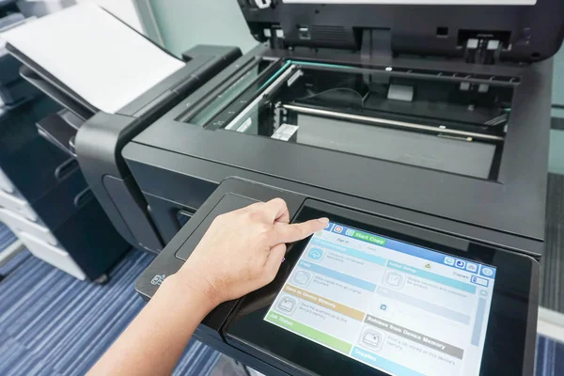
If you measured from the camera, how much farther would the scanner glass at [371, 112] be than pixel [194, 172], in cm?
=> 12.2
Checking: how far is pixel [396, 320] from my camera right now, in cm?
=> 39.4
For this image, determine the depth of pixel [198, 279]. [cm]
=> 43.2
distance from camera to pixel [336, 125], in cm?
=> 63.7
